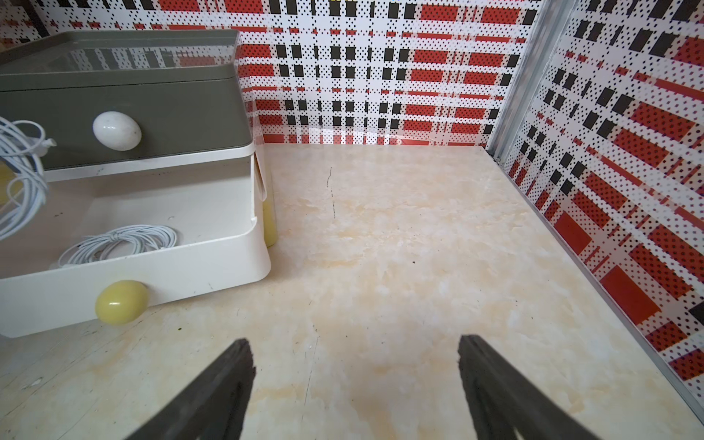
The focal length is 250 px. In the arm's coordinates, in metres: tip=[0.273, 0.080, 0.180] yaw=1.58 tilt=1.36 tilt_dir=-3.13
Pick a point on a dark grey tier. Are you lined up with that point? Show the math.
Dark grey tier: pixel (172, 114)
Spot straight below the gripper: below the image
Gap right in the image ≈ -0.165 m
Gap up in the image ≈ 0.180 m
Image right, in the arm's axes = (cos(yaw), sin(yaw)) = (cos(1.58), sin(1.58)) = (-0.009, 1.000)
Image up, in the arm's axes = (-sin(yaw), cos(yaw)) = (-1.000, -0.009)
Move = gap right × image right + gap up × image up = -0.165 × (-0.009, 1.000) + 0.180 × (-1.000, -0.009) = (-0.179, -0.167) m
Target = tip + move = (0.273, 0.080) + (-0.179, -0.167) = (0.094, -0.087) m
Length of the move = √((-0.179)² + (-0.167)²) = 0.245 m
Lined up (within 0.02 m)? 0.245 ≥ 0.02, so no
